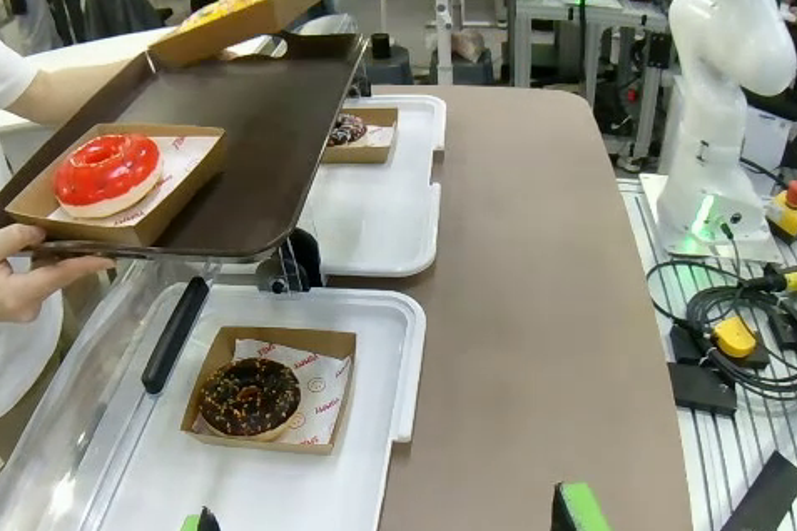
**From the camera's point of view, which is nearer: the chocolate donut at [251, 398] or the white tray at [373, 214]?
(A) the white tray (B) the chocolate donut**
B

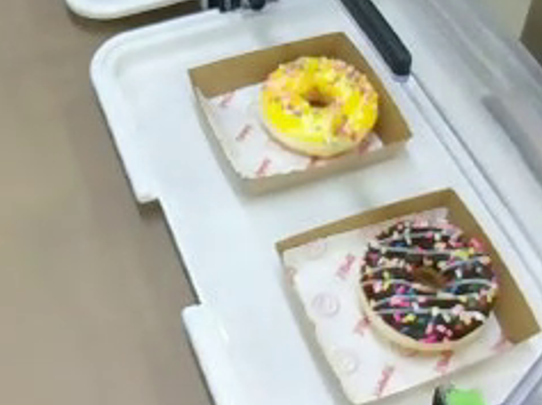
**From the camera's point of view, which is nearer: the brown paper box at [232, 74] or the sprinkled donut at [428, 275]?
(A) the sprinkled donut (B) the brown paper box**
A

